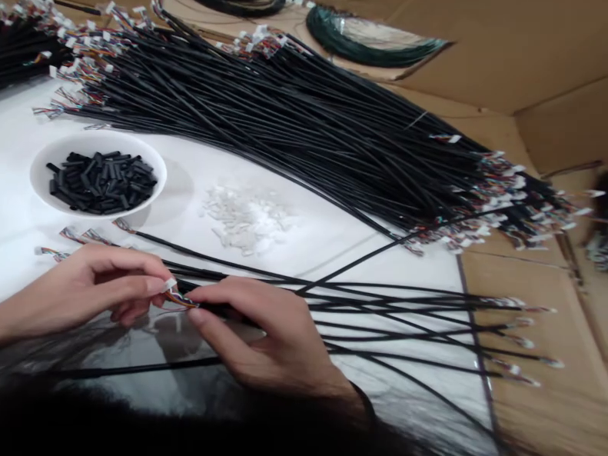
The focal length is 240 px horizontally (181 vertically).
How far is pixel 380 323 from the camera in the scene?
32.8 centimetres

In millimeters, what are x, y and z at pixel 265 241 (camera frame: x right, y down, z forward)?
(-40, 21, 284)

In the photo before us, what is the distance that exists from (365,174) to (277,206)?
0.409ft

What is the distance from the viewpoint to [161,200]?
0.745ft

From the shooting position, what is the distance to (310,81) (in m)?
0.36

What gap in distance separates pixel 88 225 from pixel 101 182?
0.194 ft

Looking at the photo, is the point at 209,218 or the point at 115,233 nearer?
the point at 115,233

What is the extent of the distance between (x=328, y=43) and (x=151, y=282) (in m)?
0.57

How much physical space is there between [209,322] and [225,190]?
17.8 cm

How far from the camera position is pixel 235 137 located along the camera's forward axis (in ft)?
0.91

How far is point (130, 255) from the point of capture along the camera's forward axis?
13.9cm

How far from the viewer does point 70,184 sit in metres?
0.16

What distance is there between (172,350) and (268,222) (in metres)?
0.19

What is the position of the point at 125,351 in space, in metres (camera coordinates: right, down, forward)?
(-0.145, 0.146, 0.181)

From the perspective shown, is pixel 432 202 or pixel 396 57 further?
pixel 396 57

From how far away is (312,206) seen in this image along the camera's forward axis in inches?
13.22

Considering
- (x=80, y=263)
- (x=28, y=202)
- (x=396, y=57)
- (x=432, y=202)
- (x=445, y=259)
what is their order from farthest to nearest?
1. (x=396, y=57)
2. (x=445, y=259)
3. (x=432, y=202)
4. (x=28, y=202)
5. (x=80, y=263)

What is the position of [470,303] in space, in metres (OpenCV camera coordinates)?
(0.172, 0.113, 0.409)

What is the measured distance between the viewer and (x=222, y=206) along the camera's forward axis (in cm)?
26.2

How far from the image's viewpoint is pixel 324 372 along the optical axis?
0.601ft

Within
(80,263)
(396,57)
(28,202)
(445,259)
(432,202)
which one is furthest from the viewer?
(396,57)

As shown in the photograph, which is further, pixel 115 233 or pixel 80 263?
pixel 115 233

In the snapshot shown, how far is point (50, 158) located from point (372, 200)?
1.229 feet
